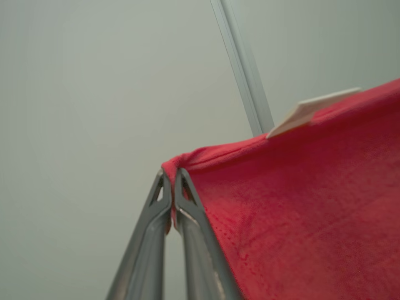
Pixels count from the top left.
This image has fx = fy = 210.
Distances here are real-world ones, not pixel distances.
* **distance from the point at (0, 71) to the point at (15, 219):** 30.9 centimetres
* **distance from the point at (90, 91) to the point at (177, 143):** 21.8 centimetres
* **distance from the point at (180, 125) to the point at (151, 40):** 20.3 centimetres
